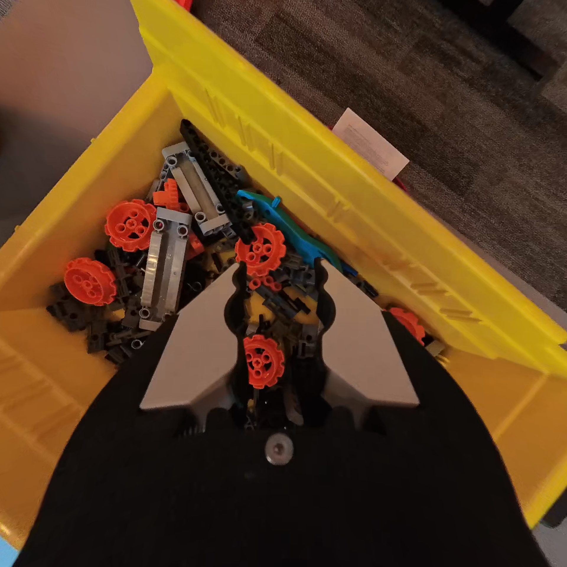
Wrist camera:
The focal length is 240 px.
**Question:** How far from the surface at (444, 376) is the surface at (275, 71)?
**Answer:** Around 1.20 m.

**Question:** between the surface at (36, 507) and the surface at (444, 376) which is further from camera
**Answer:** The surface at (36, 507).

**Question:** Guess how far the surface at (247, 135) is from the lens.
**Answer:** Around 0.14 m.

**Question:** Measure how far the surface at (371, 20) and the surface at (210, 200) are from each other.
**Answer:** Around 1.27 m.

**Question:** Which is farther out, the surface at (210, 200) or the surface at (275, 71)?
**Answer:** The surface at (275, 71).

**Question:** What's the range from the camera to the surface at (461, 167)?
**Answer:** Around 0.91 m.

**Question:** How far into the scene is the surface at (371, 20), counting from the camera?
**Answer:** Around 0.92 m.

